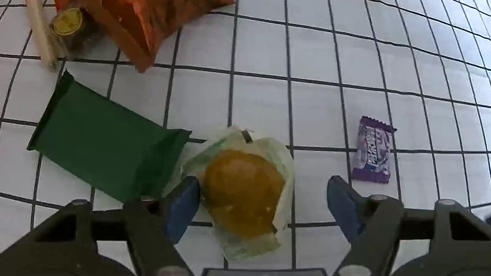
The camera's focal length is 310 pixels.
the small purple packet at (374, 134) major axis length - 3.9 cm
